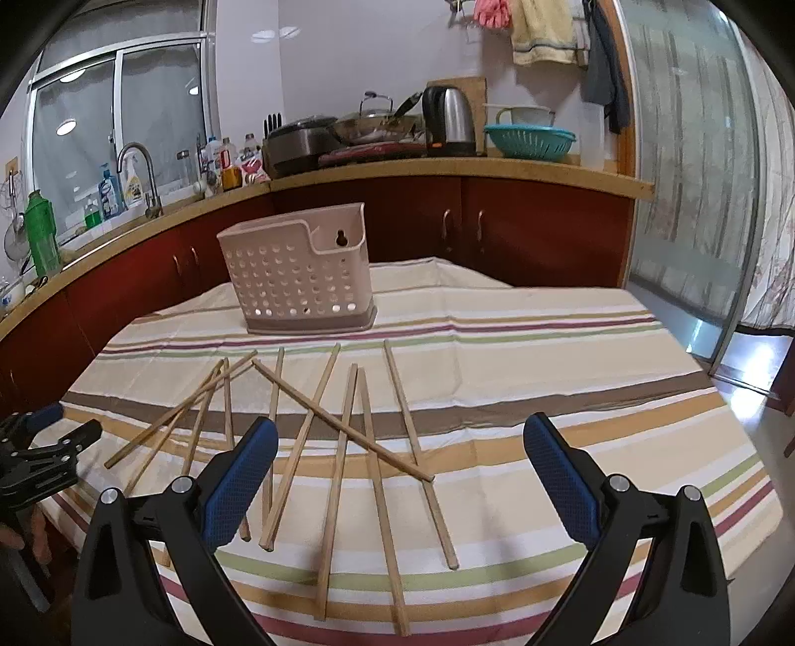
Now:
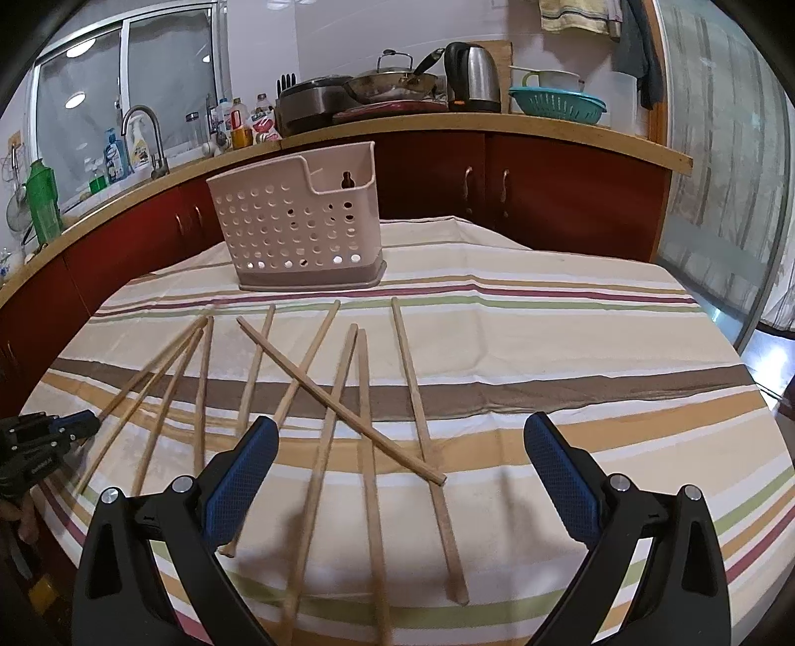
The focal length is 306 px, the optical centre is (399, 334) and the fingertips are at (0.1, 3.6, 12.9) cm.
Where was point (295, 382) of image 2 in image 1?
[310, 412]
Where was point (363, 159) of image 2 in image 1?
[355, 218]
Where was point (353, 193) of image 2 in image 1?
[348, 252]
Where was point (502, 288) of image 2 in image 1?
[475, 326]
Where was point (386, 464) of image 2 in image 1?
[388, 470]
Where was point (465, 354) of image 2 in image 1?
[445, 384]
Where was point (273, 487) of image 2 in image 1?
[301, 494]
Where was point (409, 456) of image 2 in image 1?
[406, 463]
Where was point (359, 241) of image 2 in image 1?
[354, 292]
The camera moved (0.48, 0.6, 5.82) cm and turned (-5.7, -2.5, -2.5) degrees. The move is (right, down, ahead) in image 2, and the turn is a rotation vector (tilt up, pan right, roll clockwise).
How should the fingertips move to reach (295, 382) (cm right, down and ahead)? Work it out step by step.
Same point in image 1: (310, 412)
Lens distortion: small
Corrected for the turn = (310, 412) rotated by (5.7, 2.5, 2.5) degrees = (323, 376)
Parallax in x = 323 - 295 = 28 px
Pixels from centre = 323 - 399 = -76 px
Depth = (focal length × move right - pixels from centre × move ahead) / parallax = (306 × 0.48 - (-76) × 5.82) / 28 = (146.88 - (-442.32)) / 28 = 589.2 / 28 = 21.0 cm
Right of the camera ≈ -7.5 cm
Down from the camera ≈ 3.4 cm
Offset = (right, down, depth) - fingertips = (-7.5, 3.4, 21.0) - (0.1, 3.6, 12.9) = (-7.6, -0.2, 8.1) cm
If I closed now, would that point be between the fingertips? no
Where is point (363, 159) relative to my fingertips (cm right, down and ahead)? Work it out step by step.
Same point in image 1: (355, 218)
Lens distortion: too large to triangulate
Estimated depth ≈ 27.5 cm
Right of the camera ≈ -3.6 cm
Down from the camera ≈ -18.0 cm
Offset = (right, down, depth) - fingertips = (-3.6, -18.0, 27.5) - (0.1, 3.6, 12.9) = (-3.7, -21.6, 14.6) cm
If I closed now, would that point be between the fingertips? no
